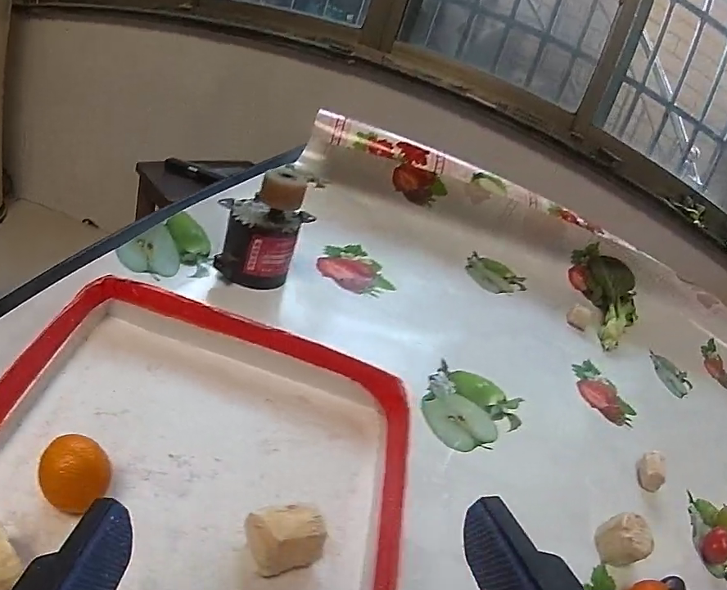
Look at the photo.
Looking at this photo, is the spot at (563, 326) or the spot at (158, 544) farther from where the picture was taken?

spot at (563, 326)

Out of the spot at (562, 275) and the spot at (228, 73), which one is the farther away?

spot at (228, 73)

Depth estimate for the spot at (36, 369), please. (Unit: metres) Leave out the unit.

0.222

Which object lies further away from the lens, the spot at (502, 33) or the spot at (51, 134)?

spot at (51, 134)

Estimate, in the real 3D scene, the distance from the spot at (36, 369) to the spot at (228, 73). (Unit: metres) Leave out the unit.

1.406

